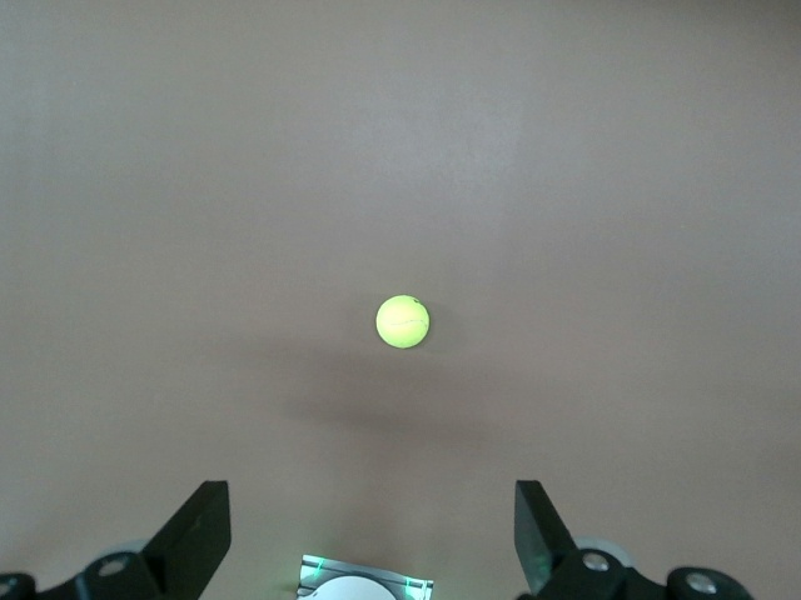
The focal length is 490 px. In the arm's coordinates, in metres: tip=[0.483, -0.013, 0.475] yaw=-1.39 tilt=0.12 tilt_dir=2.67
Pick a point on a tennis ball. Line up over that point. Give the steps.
Tennis ball: at (402, 319)
Spot straight below the gripper: (423, 286)
Gap right in the image ≈ -0.024 m
Gap up in the image ≈ -0.033 m
Image right, in the arm's axes = (cos(yaw), sin(yaw)) = (cos(-1.39), sin(-1.39)) = (0.180, -0.984)
Image up, in the arm's axes = (-sin(yaw), cos(yaw)) = (0.984, 0.180)
Move = gap right × image right + gap up × image up = -0.024 × (0.180, -0.984) + (-0.033) × (0.984, 0.180) = (-0.037, 0.018) m
Target = tip + move = (0.483, -0.013) + (-0.037, 0.018) = (0.446, 0.005) m
Length of the move = √((-0.037)² + 0.018²) = 0.041 m
Lined up to begin with (within 0.02 m)? 0.041 ≥ 0.02, so no
